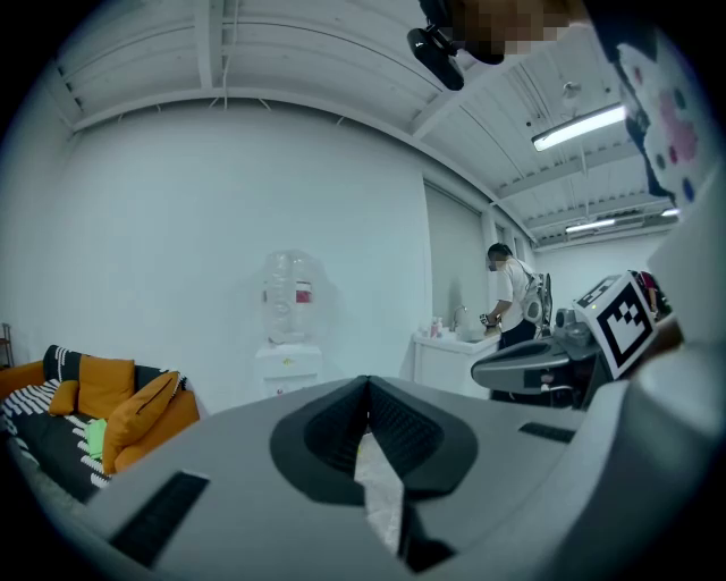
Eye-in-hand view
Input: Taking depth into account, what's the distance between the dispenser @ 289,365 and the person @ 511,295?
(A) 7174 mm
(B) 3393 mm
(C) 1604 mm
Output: (C)
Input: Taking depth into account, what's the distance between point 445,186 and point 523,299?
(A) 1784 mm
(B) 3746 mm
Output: (A)
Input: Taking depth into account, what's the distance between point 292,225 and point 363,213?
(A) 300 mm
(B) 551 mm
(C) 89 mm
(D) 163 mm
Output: (B)
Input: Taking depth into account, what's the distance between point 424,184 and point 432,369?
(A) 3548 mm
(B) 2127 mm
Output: (B)
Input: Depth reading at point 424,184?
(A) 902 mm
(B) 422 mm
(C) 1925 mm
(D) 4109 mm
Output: (C)
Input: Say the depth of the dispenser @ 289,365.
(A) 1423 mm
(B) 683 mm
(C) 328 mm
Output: (B)
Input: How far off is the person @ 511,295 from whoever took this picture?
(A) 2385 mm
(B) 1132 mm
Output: (B)
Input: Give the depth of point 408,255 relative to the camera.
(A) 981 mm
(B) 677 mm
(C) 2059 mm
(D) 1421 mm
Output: (D)
